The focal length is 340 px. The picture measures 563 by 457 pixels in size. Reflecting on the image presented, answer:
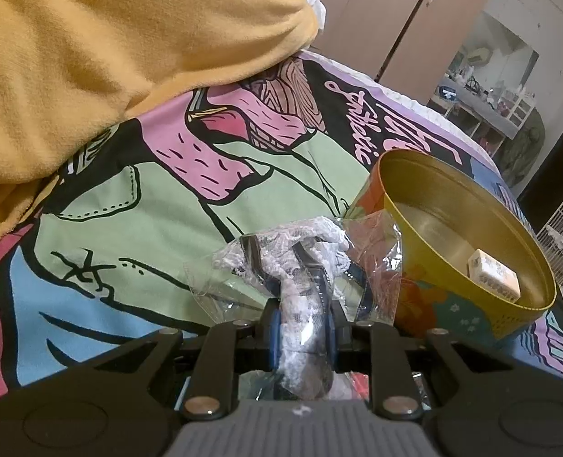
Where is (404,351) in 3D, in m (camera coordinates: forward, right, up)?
(0.081, 0.032, -0.033)

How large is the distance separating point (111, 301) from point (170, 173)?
0.529ft

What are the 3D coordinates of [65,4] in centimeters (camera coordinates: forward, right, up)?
(20.2, -19.4, 19.4)

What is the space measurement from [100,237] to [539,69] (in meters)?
3.435

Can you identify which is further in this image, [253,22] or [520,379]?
[253,22]

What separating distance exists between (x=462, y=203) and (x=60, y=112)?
50.8 cm

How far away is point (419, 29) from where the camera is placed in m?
1.794

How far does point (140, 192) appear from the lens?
0.919 feet

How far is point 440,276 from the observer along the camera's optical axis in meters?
0.252

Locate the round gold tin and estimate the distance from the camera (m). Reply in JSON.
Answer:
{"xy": [465, 228], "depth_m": 0.453}

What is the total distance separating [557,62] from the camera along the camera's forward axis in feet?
6.704

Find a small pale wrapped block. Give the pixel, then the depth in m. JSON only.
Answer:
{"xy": [493, 276], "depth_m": 0.356}

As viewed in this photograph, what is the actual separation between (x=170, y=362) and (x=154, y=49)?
374 mm

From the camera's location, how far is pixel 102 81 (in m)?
0.267

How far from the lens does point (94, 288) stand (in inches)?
7.29

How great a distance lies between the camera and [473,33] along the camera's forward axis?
85.34 inches

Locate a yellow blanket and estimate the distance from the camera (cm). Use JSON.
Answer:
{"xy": [102, 28], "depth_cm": 25.3}

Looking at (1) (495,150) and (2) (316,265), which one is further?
(1) (495,150)

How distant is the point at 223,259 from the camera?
0.172 meters

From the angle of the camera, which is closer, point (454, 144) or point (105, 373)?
point (105, 373)
